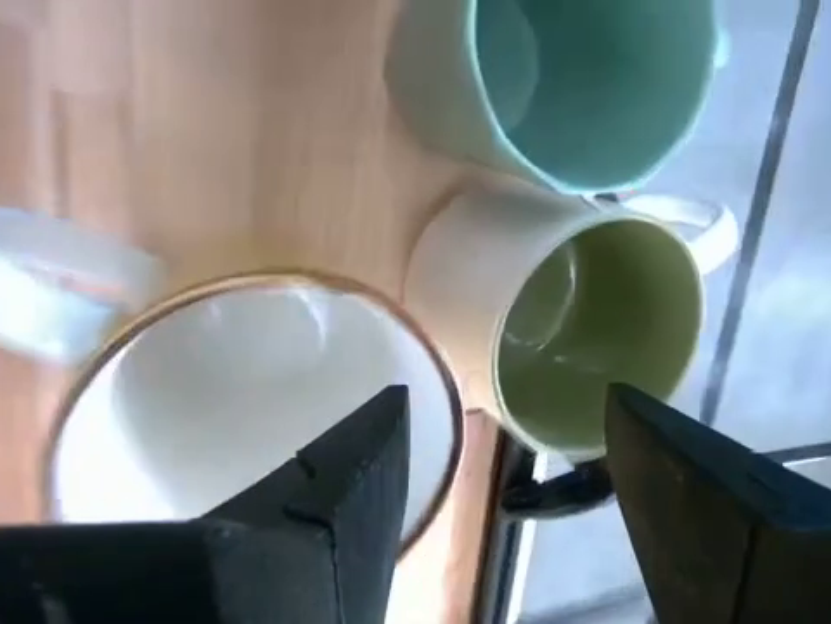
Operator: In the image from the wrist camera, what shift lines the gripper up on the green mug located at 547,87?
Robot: The end effector points straight at the green mug located at 547,87 after shifting 2.7 cm to the right and 6.2 cm up.
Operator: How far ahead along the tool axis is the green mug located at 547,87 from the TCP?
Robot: To be level with the green mug located at 547,87, the gripper must still advance 15.9 cm.
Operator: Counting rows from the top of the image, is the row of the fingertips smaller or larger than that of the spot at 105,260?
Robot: The row number is larger for the fingertips.
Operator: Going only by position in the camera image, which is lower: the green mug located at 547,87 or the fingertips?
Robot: In the camera image, the fingertips appear lower than the green mug located at 547,87.
